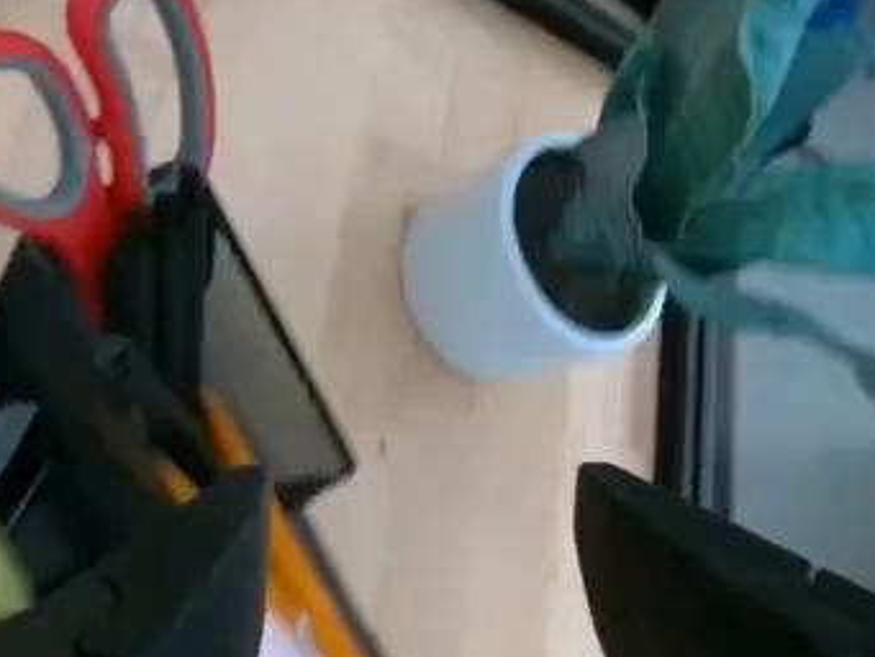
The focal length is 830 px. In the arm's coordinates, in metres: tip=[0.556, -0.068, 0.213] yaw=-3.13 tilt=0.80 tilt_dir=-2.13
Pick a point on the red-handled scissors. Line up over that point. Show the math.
Red-handled scissors: at (70, 219)
Going straight down, the gripper lands at: (70, 560)
Offset right in the image ≈ -0.031 m
Offset up in the image ≈ 0.072 m
Image right, in the arm's axes = (cos(yaw), sin(yaw)) = (cos(-3.13), sin(-3.13)) = (-1.000, -0.012)
Image up, in the arm's axes = (-sin(yaw), cos(yaw)) = (0.012, -1.000)
Move = offset right × image right + offset up × image up = -0.031 × (-1.000, -0.012) + 0.072 × (0.012, -1.000) = (0.032, -0.072) m
Target = tip + move = (0.556, -0.068) + (0.032, -0.072) = (0.588, -0.140) m
Distance to move = √(0.032² + (-0.072)²) = 0.079 m
Already lined up (within 0.02 m)? 0.079 ≥ 0.02, so no
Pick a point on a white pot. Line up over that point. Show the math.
White pot: at (493, 324)
Going straight down, the gripper lands at: (70, 560)
Offset right in the image ≈ 0.152 m
Offset up in the image ≈ 0.096 m
Image right, in the arm's axes = (cos(yaw), sin(yaw)) = (cos(-3.13), sin(-3.13)) = (-1.000, -0.012)
Image up, in the arm's axes = (-sin(yaw), cos(yaw)) = (0.012, -1.000)
Move = offset right × image right + offset up × image up = 0.152 × (-1.000, -0.012) + 0.096 × (0.012, -1.000) = (-0.151, -0.098) m
Target = tip + move = (0.556, -0.068) + (-0.151, -0.098) = (0.405, -0.166) m
Distance to move = √((-0.151)² + (-0.098)²) = 0.180 m
Already lined up (within 0.02 m)? 0.180 ≥ 0.02, so no
